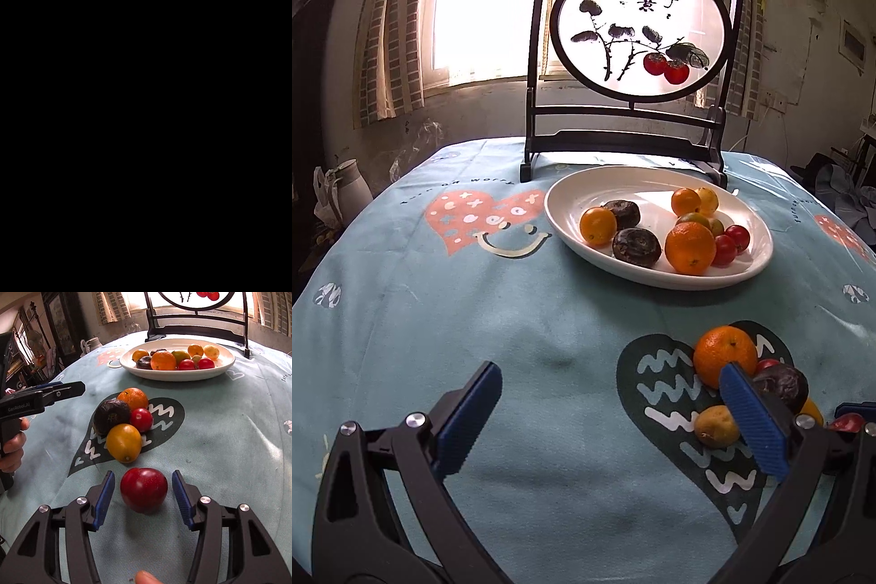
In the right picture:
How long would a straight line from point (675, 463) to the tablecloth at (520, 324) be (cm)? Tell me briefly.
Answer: The distance separating point (675, 463) and the tablecloth at (520, 324) is roughly 14.0 cm.
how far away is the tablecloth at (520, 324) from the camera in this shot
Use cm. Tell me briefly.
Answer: From the lens, the tablecloth at (520, 324) is about 19.8 cm away.
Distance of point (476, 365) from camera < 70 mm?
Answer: nope
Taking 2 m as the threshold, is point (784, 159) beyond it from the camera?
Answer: nope
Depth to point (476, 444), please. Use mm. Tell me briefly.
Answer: From the lens, point (476, 444) is about 134 mm away.
